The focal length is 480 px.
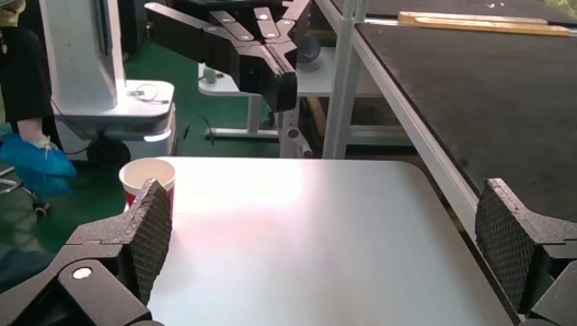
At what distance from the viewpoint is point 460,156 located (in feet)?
1.96

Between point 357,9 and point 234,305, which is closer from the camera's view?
point 234,305

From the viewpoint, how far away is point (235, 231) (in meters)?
0.78

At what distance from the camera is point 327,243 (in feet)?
2.51

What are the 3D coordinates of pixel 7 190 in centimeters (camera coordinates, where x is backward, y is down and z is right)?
(-179.0, 10.5, -105.9)

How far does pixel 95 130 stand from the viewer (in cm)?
203.2

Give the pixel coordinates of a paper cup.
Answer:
[148, 179]

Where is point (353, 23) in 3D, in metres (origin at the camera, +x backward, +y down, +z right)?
(-1.081, -0.316, 0.146)

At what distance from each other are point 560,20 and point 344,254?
35.41 inches

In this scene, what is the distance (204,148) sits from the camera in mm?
2310

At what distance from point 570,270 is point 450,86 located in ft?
2.44

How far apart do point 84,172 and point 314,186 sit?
5.120 ft

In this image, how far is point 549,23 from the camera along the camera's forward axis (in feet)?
3.85

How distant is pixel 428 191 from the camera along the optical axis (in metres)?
0.89

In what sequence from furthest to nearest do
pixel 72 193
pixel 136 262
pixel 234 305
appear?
pixel 72 193 → pixel 234 305 → pixel 136 262

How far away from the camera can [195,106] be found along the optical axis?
105.14 inches

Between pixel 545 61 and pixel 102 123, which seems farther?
pixel 102 123
